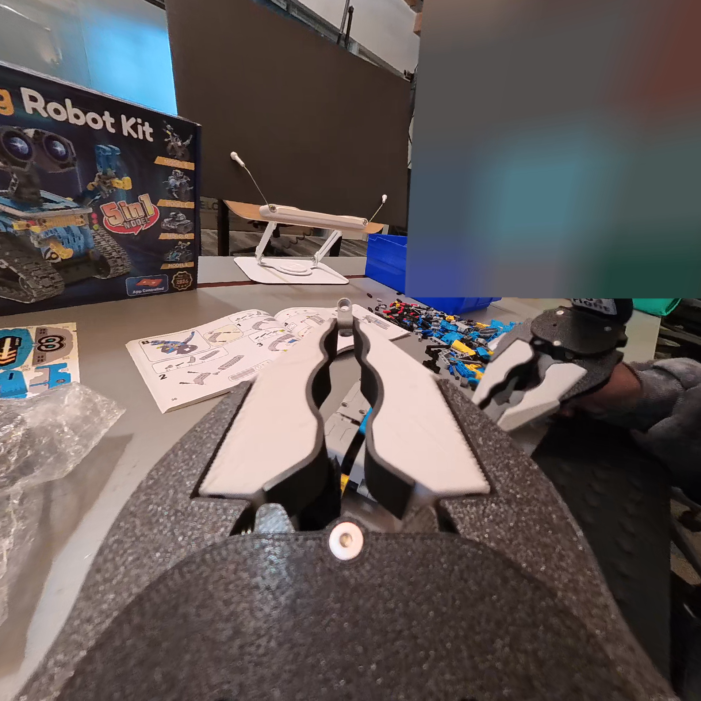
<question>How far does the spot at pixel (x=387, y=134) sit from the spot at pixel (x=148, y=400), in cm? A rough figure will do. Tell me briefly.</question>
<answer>I'd say 65 cm.</answer>
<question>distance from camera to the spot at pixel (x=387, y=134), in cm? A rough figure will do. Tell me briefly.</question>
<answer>I'd say 60 cm.</answer>
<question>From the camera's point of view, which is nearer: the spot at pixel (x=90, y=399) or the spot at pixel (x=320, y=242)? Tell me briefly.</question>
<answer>the spot at pixel (x=90, y=399)</answer>
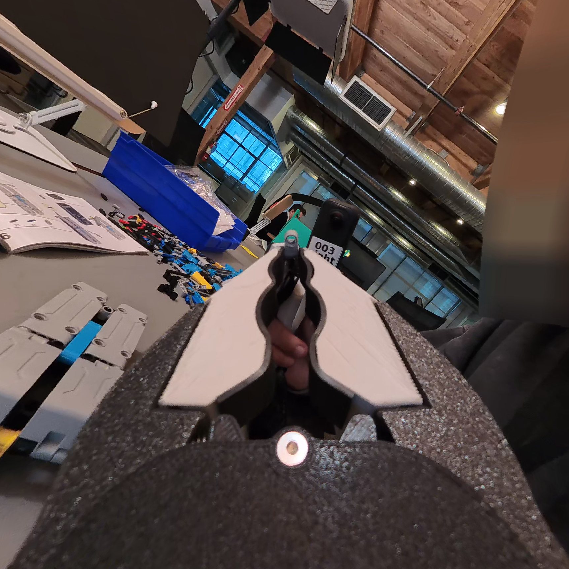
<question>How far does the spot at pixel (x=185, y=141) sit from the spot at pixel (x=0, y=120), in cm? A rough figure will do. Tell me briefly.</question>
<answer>I'd say 148 cm.</answer>
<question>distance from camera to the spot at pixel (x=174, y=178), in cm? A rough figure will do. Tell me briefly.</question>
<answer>I'd say 56 cm.</answer>
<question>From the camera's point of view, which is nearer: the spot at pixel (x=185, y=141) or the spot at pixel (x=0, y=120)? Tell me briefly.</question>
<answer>the spot at pixel (x=0, y=120)</answer>
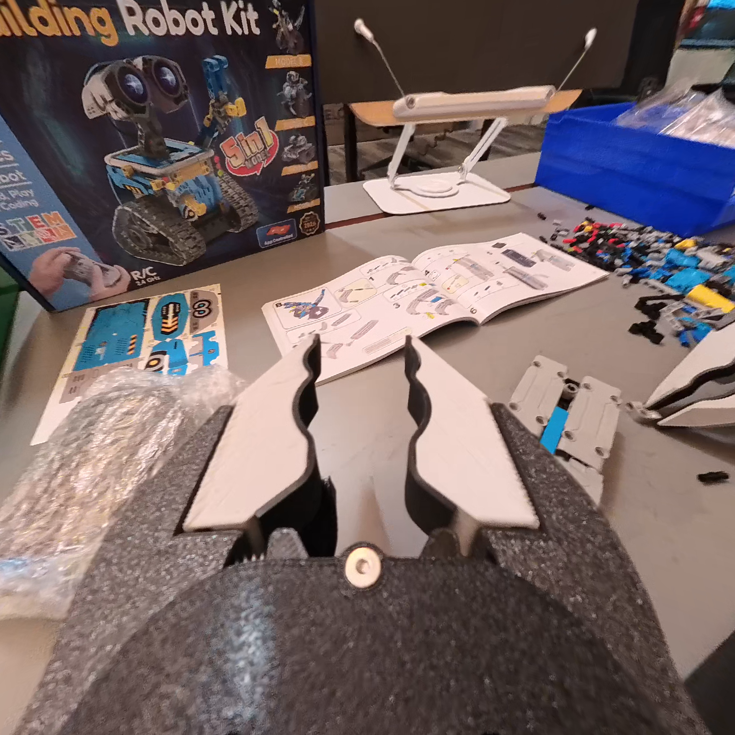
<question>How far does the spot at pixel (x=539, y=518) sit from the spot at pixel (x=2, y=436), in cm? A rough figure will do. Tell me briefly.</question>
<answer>I'd say 33 cm.</answer>
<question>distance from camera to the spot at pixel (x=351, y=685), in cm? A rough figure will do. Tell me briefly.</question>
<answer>I'd say 4 cm.</answer>
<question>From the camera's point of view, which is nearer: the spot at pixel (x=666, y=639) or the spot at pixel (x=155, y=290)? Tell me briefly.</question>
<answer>the spot at pixel (x=666, y=639)</answer>
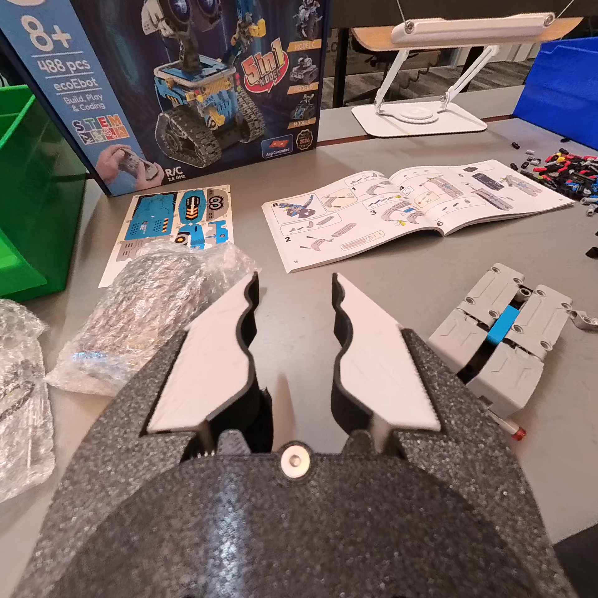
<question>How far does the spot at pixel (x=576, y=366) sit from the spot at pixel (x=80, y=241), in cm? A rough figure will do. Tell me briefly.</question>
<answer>I'd say 48 cm.</answer>
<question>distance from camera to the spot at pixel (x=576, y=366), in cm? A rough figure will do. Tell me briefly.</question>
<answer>I'd say 18 cm.</answer>
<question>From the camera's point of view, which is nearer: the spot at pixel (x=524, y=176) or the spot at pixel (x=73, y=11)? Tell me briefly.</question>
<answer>the spot at pixel (x=73, y=11)</answer>
